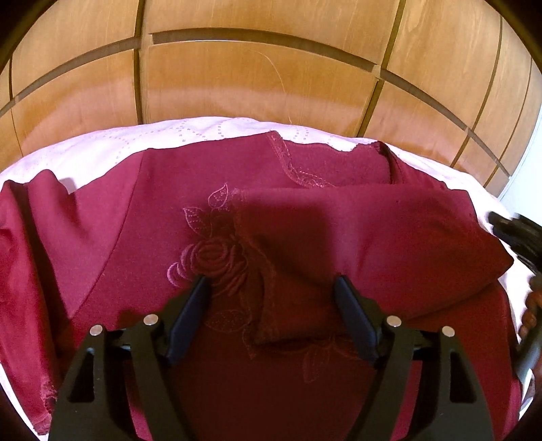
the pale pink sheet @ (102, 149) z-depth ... 16.9 centimeters
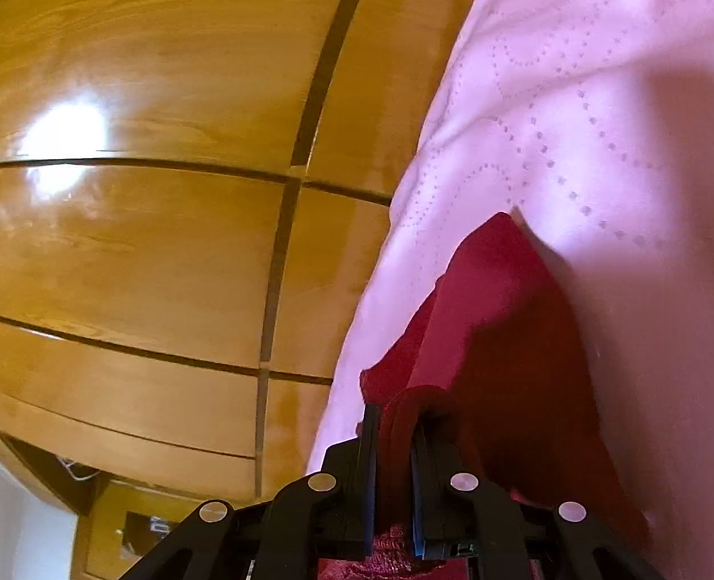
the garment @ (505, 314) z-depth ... 12.4 centimeters
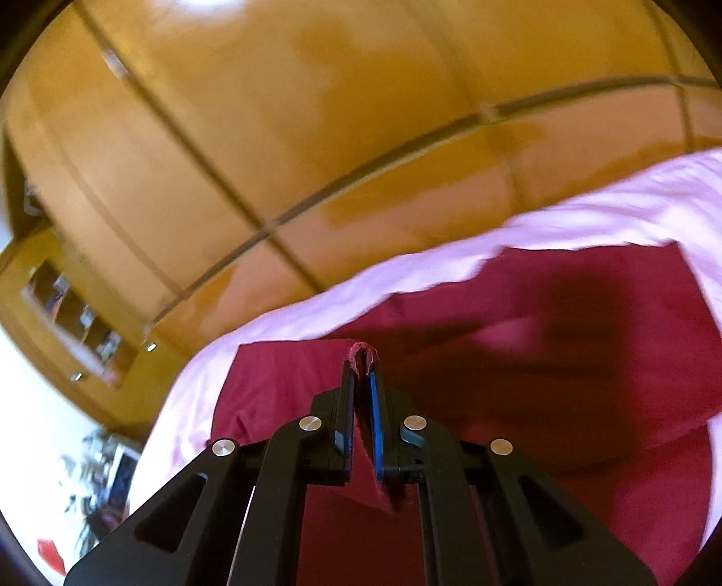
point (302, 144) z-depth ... 33.6 centimeters
